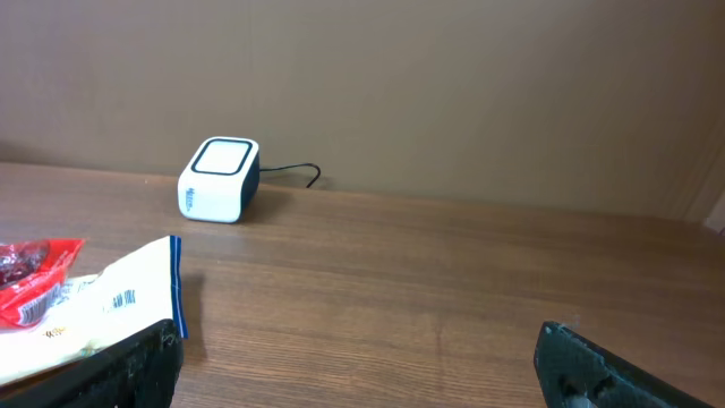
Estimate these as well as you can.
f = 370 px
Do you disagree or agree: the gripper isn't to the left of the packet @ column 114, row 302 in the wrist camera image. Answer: Agree.
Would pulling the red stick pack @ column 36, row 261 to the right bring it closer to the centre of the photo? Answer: Yes.
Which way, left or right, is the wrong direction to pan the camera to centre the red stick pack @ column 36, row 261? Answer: Right.
